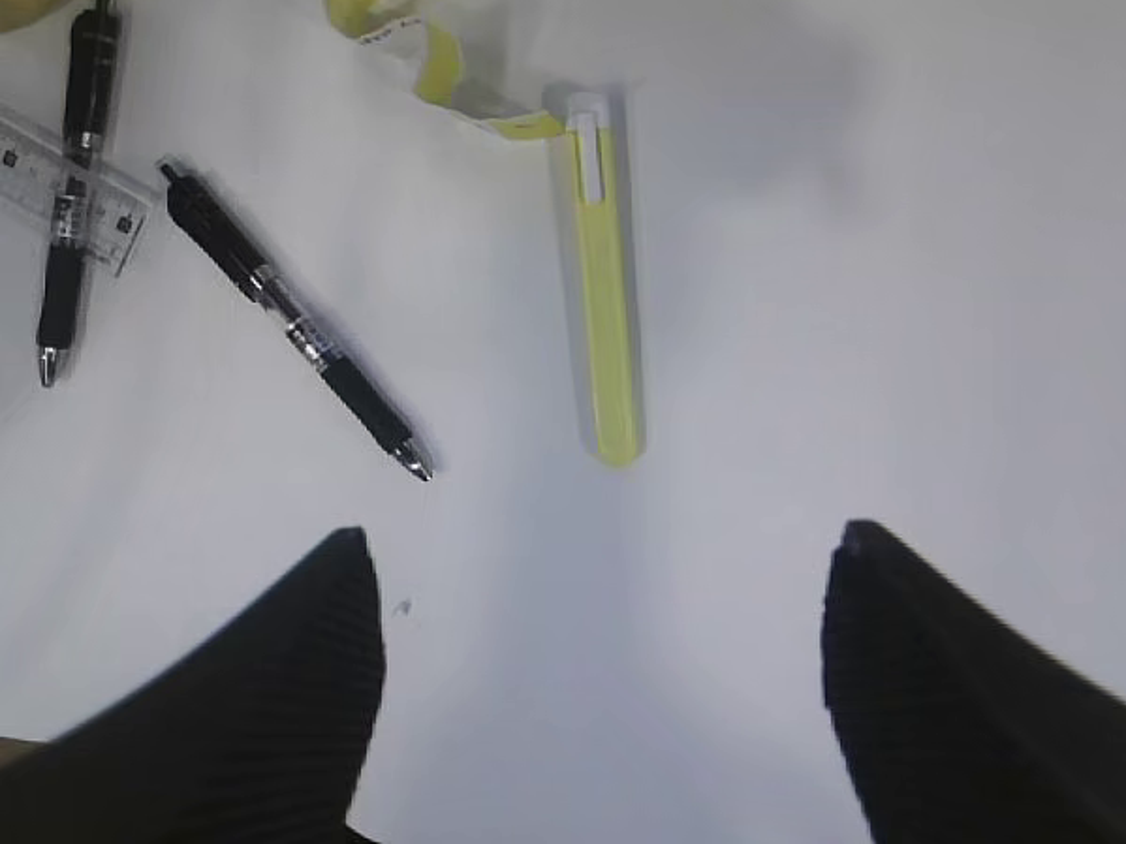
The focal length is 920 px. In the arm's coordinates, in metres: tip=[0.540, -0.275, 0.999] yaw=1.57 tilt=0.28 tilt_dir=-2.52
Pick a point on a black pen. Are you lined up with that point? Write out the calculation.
Black pen: at (194, 209)
Going straight down, the gripper lands at: (683, 314)
Error right in the image: about -0.175 m
Error up in the image: about 0.035 m
Image right, in the arm's axes = (cos(yaw), sin(yaw)) = (cos(1.57), sin(1.57)) = (0.001, 1.000)
Image up, in the arm's axes = (-sin(yaw), cos(yaw)) = (-1.000, 0.001)
Move = error right * image right + error up * image up = -0.175 * (0.001, 1.000) + 0.035 * (-1.000, 0.001) = (-0.035, -0.175) m
Target = tip + move = (0.540, -0.275) + (-0.035, -0.175) = (0.505, -0.450) m
Distance to move = sqrt((-0.035)^2 + (-0.175)^2) = 0.178 m
Lined up (within 0.02 m)? 0.178 >= 0.02, so no
